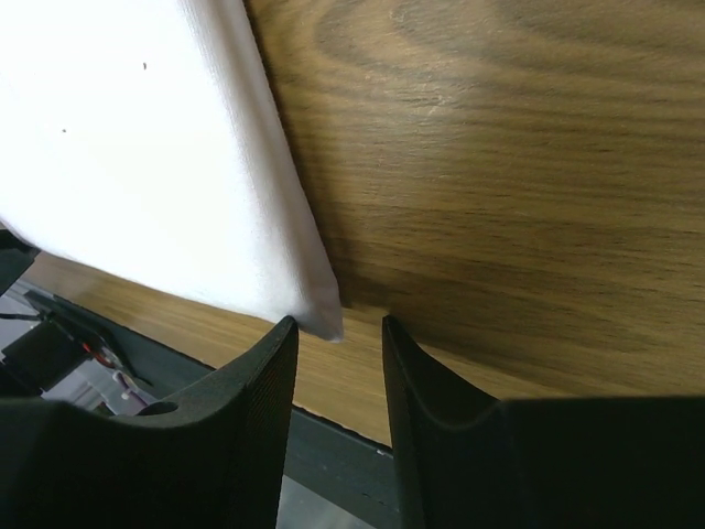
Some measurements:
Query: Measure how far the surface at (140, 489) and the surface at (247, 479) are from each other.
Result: Looks like 3 cm.
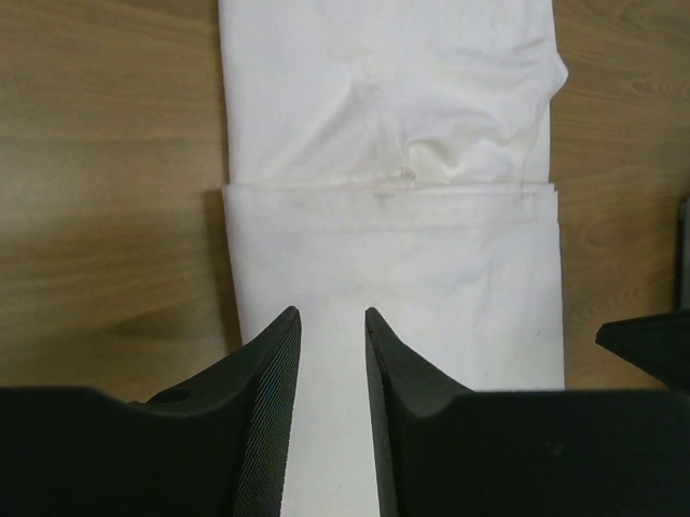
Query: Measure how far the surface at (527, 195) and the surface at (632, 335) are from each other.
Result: Looks like 12 cm.
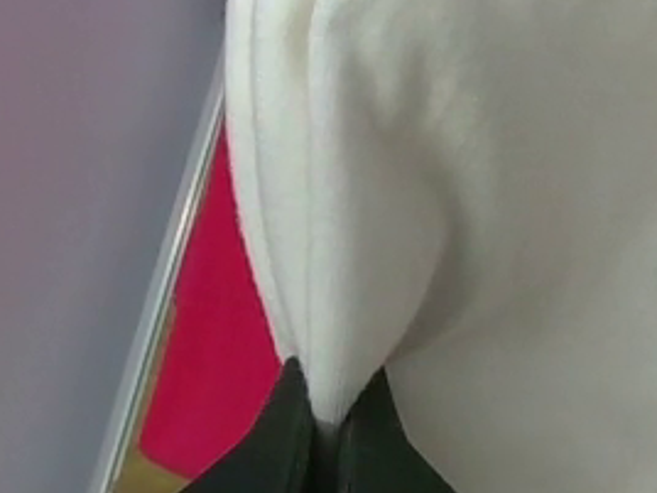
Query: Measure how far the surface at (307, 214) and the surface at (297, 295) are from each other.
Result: Looks like 1 cm.
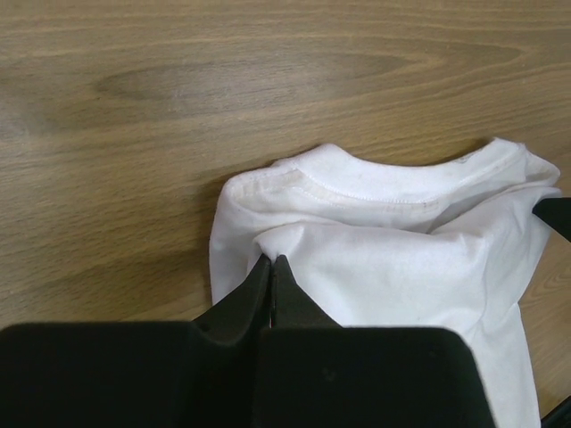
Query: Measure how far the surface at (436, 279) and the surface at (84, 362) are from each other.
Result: Looks like 19 cm.
